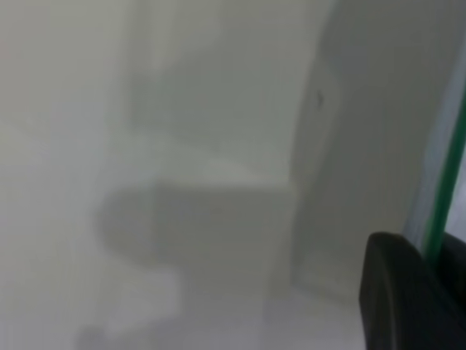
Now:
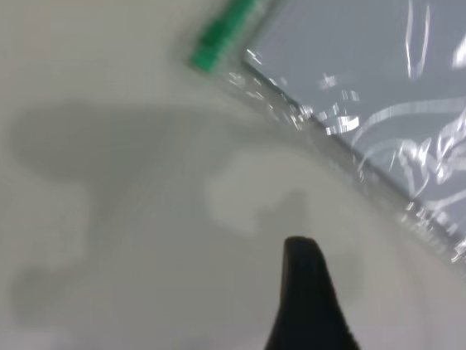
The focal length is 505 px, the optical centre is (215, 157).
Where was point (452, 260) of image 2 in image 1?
out of view
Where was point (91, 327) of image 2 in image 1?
out of view
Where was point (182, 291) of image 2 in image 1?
out of view
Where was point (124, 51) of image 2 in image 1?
[72, 200]
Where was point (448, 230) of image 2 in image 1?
out of view
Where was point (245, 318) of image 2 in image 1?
out of view
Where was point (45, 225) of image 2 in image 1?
out of view
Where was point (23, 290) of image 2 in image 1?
out of view
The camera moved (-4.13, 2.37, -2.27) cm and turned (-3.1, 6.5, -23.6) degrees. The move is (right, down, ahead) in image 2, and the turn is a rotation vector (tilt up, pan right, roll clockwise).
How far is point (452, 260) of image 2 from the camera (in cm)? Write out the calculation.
Same point in image 1: out of view, so can't triangulate
Depth by eye ~ 25.7 cm
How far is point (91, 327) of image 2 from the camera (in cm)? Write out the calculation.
Same point in image 1: out of view, so can't triangulate
Depth by eye ~ 23.0 cm
